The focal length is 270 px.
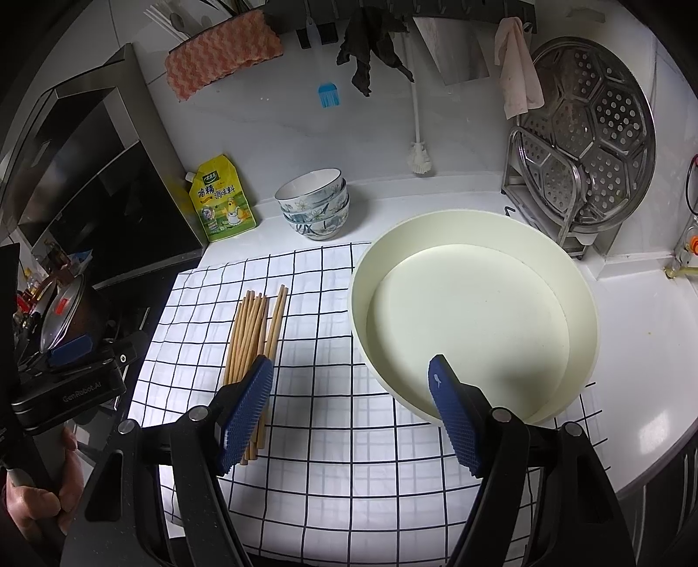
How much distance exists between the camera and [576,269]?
239mm

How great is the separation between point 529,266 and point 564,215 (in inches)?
4.27

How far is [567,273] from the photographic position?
10.08 inches

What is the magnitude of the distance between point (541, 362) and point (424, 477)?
0.18 meters

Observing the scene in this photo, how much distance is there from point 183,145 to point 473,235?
1.854 feet

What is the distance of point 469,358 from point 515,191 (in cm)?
39.5

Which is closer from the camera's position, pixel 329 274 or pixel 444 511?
pixel 444 511

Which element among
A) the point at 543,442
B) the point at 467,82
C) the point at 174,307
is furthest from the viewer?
the point at 174,307

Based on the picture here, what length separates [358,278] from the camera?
0.965ft

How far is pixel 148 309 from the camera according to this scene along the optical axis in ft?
1.48

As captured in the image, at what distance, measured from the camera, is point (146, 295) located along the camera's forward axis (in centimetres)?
48.5

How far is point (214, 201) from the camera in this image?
488 millimetres

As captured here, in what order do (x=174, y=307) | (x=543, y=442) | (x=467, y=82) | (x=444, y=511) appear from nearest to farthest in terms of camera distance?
(x=543, y=442) → (x=444, y=511) → (x=467, y=82) → (x=174, y=307)

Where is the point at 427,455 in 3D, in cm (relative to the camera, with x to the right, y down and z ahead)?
(7.8, 16.1, 23.2)

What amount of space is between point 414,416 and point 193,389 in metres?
0.30

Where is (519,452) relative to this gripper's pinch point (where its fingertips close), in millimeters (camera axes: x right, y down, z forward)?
(46, 7, -74)

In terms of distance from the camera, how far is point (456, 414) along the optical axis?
83 millimetres

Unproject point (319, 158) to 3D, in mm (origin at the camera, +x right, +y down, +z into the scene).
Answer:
(-58, -264, 458)

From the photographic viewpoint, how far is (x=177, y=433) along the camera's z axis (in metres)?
0.06

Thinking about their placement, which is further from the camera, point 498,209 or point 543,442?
point 498,209

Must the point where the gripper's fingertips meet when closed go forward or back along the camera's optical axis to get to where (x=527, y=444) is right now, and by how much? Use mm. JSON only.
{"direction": "back", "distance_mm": 72}

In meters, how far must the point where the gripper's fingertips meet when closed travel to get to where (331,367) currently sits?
0.19

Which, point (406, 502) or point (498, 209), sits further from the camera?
point (498, 209)

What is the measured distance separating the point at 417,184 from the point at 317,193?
229 millimetres

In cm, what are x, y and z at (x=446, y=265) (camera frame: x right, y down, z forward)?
(13.1, -4.3, 34.7)

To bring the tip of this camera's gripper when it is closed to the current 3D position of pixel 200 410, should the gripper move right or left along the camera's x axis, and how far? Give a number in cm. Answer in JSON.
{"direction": "left", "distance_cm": 5.1}

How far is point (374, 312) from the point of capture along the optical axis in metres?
0.32
